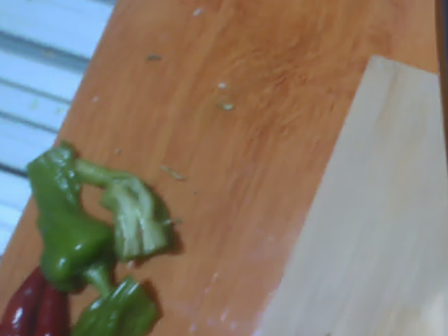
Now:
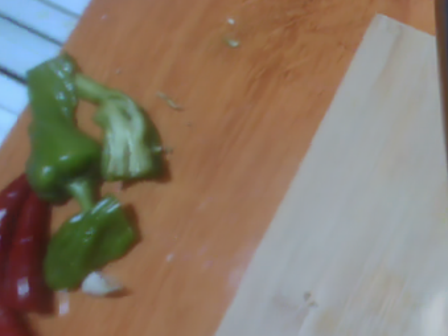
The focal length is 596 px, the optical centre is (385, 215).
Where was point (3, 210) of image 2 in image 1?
[20, 309]
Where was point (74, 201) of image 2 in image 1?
[91, 287]
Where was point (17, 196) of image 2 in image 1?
[34, 292]
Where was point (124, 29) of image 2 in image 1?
[116, 110]
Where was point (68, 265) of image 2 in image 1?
out of view
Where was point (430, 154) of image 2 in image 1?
[435, 186]
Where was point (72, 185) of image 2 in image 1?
[88, 272]
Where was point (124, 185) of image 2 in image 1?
[138, 263]
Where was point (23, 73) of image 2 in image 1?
[23, 167]
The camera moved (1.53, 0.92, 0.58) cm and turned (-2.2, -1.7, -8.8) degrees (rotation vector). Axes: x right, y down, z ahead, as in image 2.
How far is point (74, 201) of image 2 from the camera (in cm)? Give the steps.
Same point in image 1: (91, 287)
Lens distortion: small
With the camera's turn undone = (91, 287) rotated by (2.2, 1.7, 8.8) degrees = (108, 219)
Shift in x = 108 - 74 = 34 px
Pixels from centre = 108 - 385 = -277 px
Depth = (focal length · move right - pixels from centre · move ahead) / shift = (596 · 1.53 - (-277) · 0.58) / 34 = (911.88 - (-160.66)) / 34 = 1072.54 / 34 = 31.5 cm
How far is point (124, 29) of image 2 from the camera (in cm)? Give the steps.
Same point in image 1: (116, 110)
Lens distortion: small
With the camera's turn undone = (116, 110) rotated by (2.2, 1.7, 8.8) degrees = (155, 49)
Shift in x = 155 - 124 = 31 px
Pixels from centre = 155 - 385 = -230 px
Depth = (focal length · move right - pixels from centre · move ahead) / shift = (596 · 1.53 - (-230) · 0.58) / 31 = (911.88 - (-133.4)) / 31 = 1045.28 / 31 = 33.7 cm
